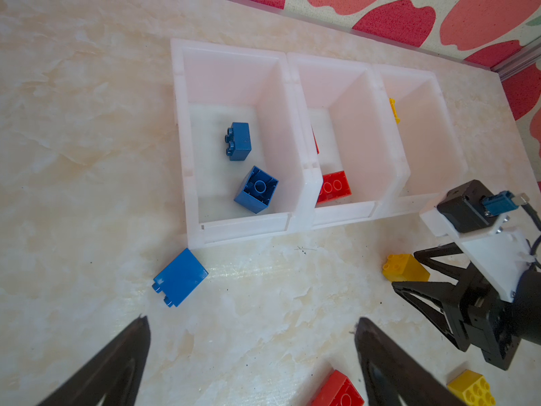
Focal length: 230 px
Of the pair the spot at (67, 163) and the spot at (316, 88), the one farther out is the spot at (316, 88).
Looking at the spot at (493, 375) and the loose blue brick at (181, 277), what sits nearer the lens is the loose blue brick at (181, 277).
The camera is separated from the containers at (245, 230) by twenty-three centimetres.
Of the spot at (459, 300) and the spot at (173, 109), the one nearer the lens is the spot at (459, 300).
